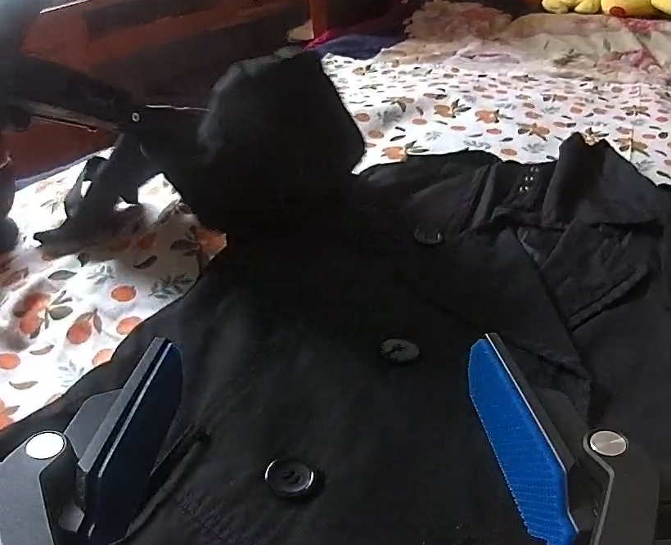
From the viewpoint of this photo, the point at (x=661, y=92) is 721 mm away.
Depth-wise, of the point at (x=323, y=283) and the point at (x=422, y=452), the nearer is the point at (x=422, y=452).
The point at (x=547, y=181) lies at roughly 456 mm from the camera.
